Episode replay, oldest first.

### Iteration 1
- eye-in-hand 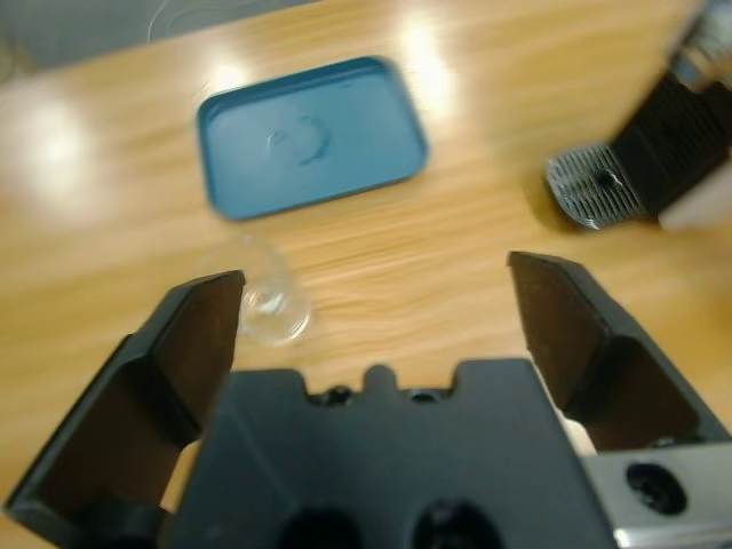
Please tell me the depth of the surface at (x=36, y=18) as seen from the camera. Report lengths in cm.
Around 161.7 cm.

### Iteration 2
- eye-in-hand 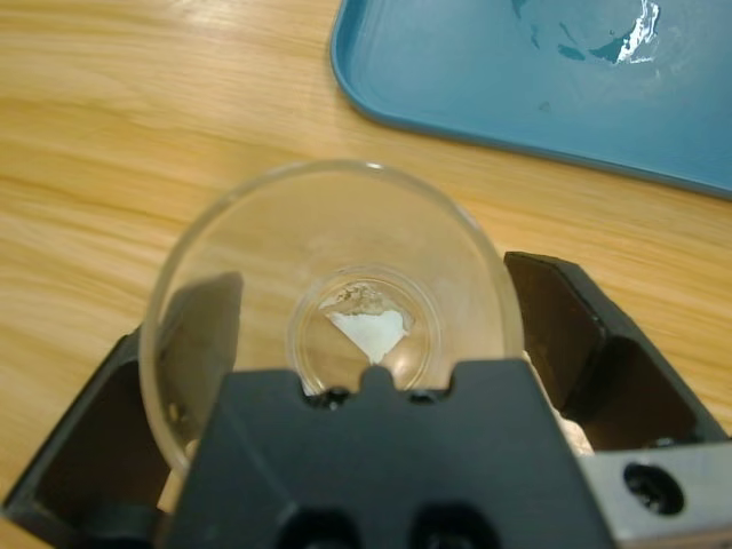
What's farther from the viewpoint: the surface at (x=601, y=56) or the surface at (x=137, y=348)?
The surface at (x=601, y=56).

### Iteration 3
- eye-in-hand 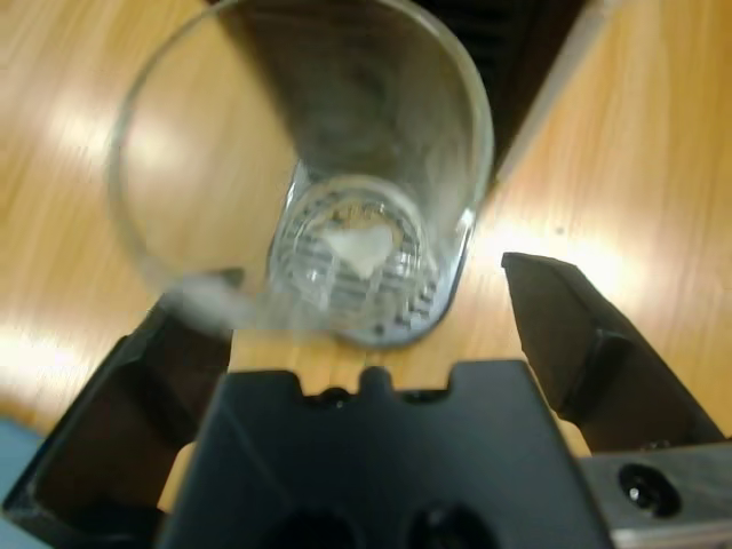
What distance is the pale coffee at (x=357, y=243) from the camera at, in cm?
Around 14.3 cm.

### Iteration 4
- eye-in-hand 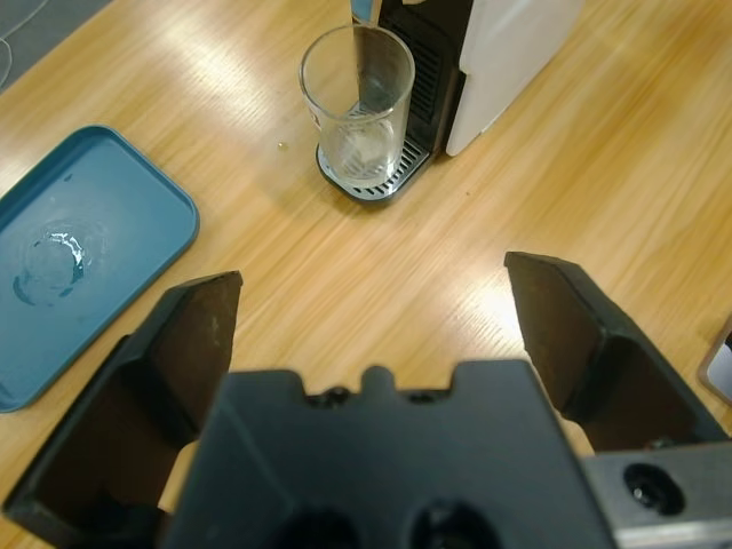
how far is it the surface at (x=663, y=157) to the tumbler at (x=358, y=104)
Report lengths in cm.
Around 29.0 cm.

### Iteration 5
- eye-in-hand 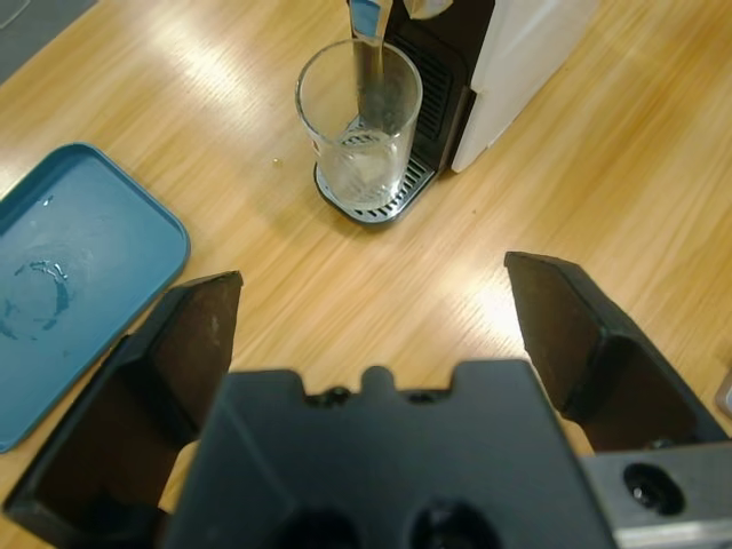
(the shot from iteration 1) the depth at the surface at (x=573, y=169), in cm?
Around 32.4 cm.
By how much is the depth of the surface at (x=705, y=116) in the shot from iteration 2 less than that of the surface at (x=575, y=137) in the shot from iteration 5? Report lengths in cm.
16.5 cm.
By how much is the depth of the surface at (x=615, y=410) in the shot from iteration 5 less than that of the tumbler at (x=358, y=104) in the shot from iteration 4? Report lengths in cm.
21.9 cm.
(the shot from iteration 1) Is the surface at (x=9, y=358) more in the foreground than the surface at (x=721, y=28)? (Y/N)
N.
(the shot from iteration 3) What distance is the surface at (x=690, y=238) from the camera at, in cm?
Around 15.7 cm.
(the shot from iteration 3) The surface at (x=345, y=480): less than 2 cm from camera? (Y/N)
N.
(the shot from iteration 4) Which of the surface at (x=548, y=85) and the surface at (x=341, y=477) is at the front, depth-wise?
The surface at (x=341, y=477).
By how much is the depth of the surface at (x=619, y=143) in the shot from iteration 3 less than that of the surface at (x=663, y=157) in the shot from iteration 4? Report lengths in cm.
14.9 cm.
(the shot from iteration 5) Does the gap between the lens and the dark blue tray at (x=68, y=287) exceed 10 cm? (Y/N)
Y.
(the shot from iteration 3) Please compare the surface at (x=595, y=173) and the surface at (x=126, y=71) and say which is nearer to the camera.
The surface at (x=595, y=173).
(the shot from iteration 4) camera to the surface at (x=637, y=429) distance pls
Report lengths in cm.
Around 7.0 cm.
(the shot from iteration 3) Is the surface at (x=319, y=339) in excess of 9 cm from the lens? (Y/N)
Y.
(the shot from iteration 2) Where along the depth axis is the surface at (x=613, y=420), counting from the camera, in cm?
Around 7.6 cm.
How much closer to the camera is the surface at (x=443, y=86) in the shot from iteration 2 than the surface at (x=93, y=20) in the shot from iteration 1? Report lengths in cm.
141.8 cm.
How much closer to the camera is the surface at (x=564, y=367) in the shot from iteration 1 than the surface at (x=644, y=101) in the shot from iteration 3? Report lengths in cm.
8.2 cm.
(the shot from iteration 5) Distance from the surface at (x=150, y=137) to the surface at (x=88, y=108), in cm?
Around 7.5 cm.
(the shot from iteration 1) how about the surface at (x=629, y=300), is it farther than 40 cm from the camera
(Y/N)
N.
